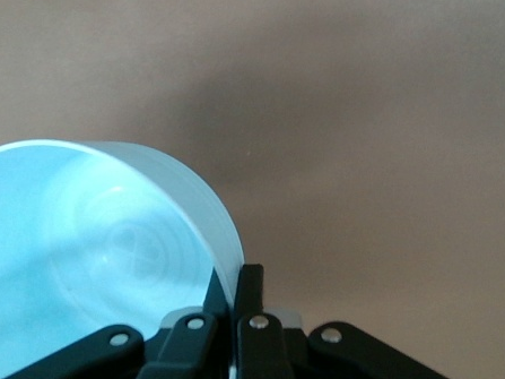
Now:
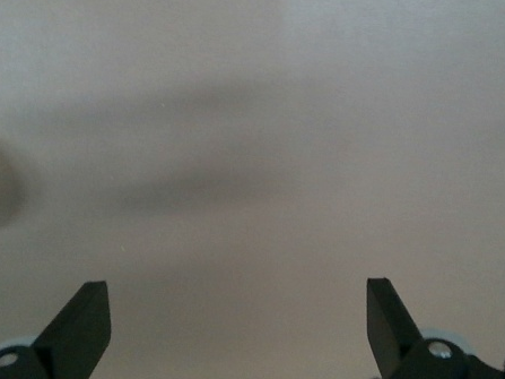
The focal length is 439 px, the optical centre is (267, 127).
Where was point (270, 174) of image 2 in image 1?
[374, 220]
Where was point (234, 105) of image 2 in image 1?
[323, 149]
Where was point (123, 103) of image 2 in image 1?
[206, 156]
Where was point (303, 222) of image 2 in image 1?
[418, 268]
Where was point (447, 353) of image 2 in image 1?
on the gripper
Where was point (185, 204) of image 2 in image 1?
[285, 253]
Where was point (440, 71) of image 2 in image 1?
out of view
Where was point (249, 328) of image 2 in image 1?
hidden
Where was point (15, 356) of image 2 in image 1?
on the gripper
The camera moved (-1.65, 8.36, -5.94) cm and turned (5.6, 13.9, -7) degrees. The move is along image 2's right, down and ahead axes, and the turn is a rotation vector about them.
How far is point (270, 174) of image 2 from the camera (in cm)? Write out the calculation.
Match in image 1: (374, 220)
Lens distortion: small
Without the rotation = (374, 220) rotated by (-5.6, -13.9, 7) degrees = (252, 269)
Parallax in y = 269 - 174 = 95 px
Pixels from centre = 269 - 127 = 142 px
Depth = (focal length × move down - pixels from centre × move ahead) / parallax = (439 × 8.36 - 142 × (-5.94)) / 95 = (3670.04 - (-843.48)) / 95 = 4513.52 / 95 = 47.5 cm
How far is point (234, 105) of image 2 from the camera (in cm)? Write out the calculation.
Match in image 1: (323, 149)
Lens distortion: small
Without the rotation = (323, 149) rotated by (-5.6, -13.9, 7) degrees = (210, 193)
Parallax in y = 193 - 105 = 88 px
Pixels from centre = 193 - 127 = 66 px
Depth = (focal length × move down - pixels from centre × move ahead) / parallax = (439 × 8.36 - 66 × (-5.94)) / 88 = (3670.04 - (-392.04)) / 88 = 4062.08 / 88 = 46.2 cm
